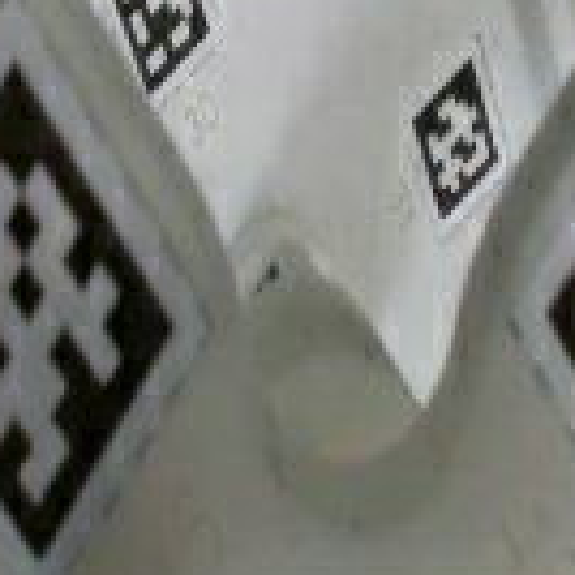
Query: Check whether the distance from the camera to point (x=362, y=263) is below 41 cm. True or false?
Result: true
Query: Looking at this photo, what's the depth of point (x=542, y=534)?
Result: approx. 6.7 cm
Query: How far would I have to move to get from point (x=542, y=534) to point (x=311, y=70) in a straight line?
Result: approx. 14.1 cm
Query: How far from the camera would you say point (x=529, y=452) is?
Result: approx. 6.5 cm
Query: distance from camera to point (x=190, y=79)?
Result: approx. 19.4 cm
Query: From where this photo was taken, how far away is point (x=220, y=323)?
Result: approx. 6.4 cm
